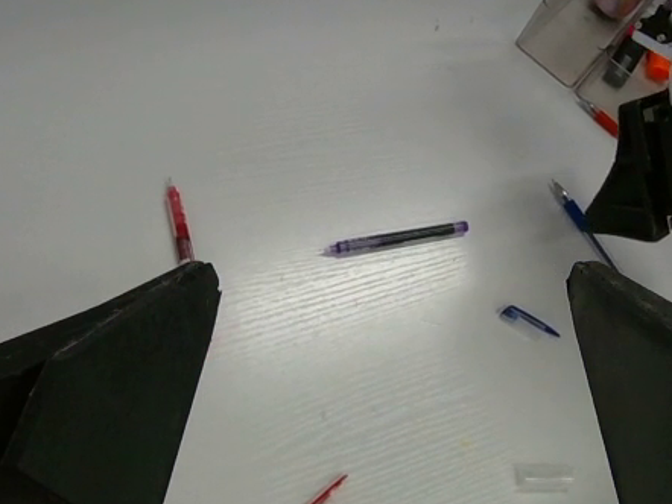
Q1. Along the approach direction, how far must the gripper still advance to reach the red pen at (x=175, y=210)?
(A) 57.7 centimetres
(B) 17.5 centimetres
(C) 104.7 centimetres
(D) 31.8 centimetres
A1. B

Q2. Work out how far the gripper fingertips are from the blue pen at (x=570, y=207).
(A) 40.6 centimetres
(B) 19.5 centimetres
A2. A

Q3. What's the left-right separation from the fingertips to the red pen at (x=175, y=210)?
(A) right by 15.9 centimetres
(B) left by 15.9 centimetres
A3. B

